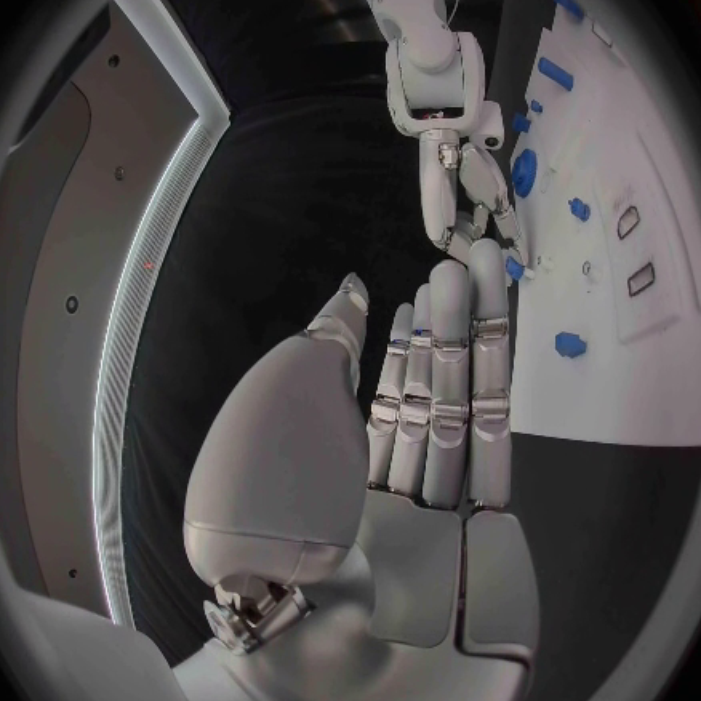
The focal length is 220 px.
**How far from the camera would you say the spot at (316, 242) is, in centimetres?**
Roughly 68.5 centimetres.

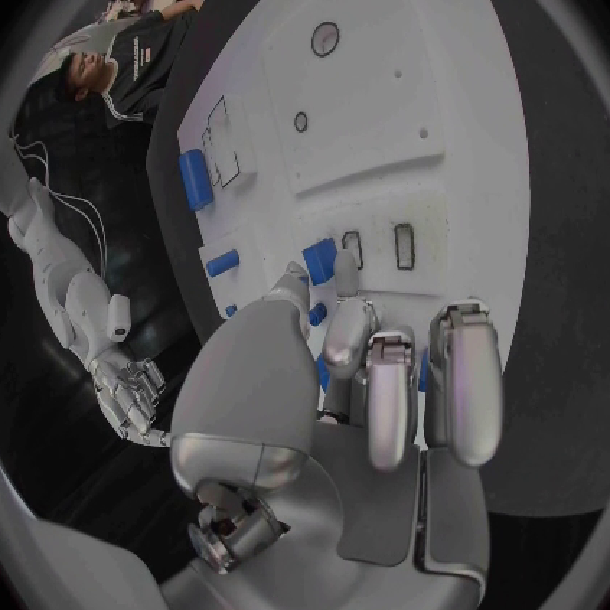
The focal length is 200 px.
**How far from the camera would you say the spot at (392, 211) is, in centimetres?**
Roughly 10.2 centimetres.

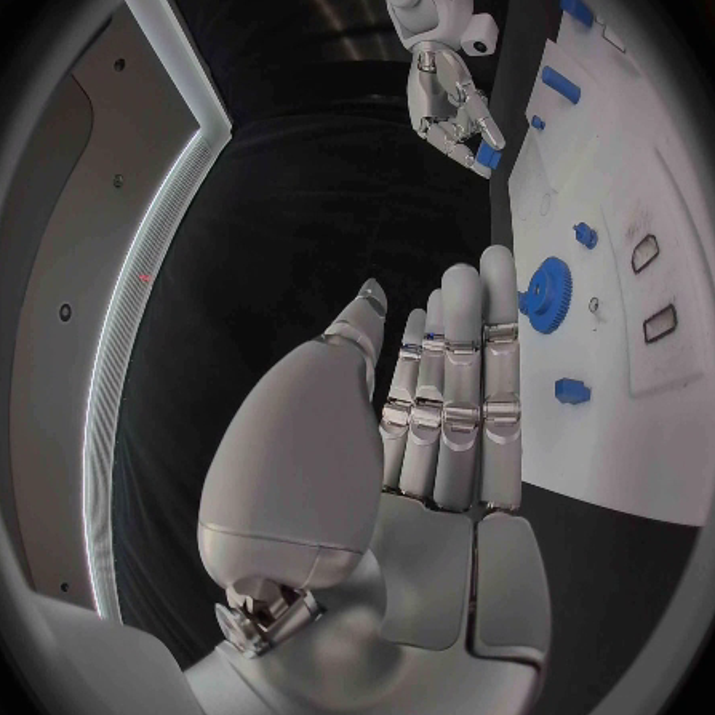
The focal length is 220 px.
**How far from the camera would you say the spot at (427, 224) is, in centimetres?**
Roughly 67.6 centimetres.

